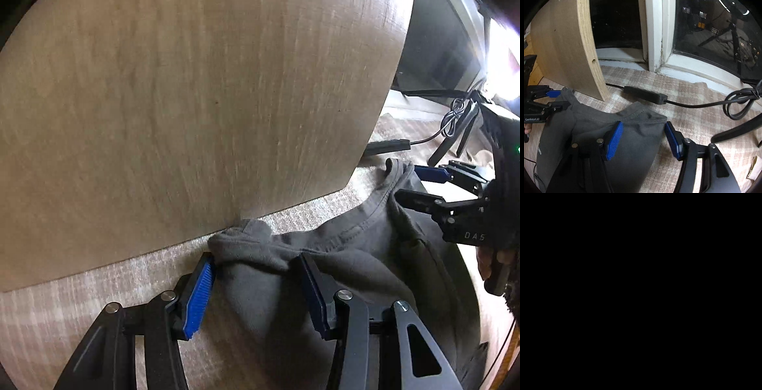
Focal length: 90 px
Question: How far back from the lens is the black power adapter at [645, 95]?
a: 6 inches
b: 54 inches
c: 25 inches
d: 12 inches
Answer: a

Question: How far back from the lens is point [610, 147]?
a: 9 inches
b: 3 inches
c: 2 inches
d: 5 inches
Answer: b

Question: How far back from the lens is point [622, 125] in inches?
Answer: 5 inches

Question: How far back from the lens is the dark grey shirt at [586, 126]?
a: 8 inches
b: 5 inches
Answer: b

